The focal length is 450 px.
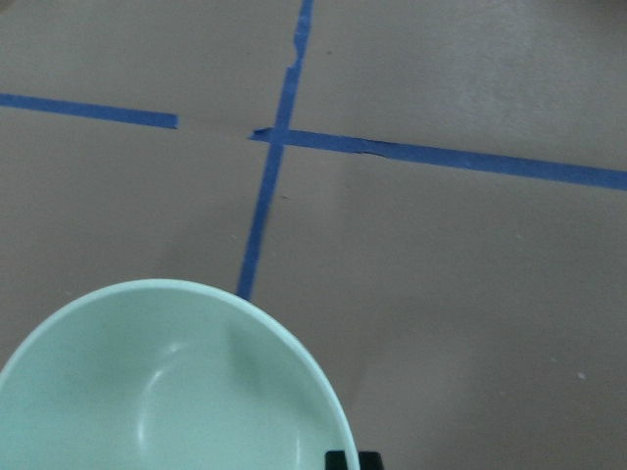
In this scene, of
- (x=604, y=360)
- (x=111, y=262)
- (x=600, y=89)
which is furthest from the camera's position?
(x=111, y=262)

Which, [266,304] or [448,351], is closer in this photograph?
[448,351]

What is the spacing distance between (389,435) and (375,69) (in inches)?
8.17

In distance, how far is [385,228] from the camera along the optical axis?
10.04 inches

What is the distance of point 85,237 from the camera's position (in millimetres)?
299

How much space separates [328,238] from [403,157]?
6.3 centimetres

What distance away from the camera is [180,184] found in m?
0.289

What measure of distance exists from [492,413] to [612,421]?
0.178 feet

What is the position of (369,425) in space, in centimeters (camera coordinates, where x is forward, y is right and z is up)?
(23.9, 2.9, -10.1)

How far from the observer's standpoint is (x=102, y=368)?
0.622ft

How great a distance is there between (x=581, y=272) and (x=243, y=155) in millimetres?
200

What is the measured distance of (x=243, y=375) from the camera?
0.200 meters

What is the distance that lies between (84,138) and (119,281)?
0.105 m

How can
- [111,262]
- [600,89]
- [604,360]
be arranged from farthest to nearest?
[111,262], [600,89], [604,360]

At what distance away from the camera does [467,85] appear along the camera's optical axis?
0.847 ft

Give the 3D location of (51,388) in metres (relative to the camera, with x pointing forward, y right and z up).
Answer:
(0.180, -0.105, -0.062)

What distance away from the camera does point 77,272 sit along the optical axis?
11.63 inches

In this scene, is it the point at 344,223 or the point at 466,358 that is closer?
the point at 466,358

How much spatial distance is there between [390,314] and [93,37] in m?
0.285

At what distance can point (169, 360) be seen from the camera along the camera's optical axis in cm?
20.1

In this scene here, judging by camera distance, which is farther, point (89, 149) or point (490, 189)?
point (89, 149)

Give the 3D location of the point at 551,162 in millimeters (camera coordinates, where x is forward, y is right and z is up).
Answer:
(241, 126, 38)

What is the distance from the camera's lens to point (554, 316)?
0.228 metres
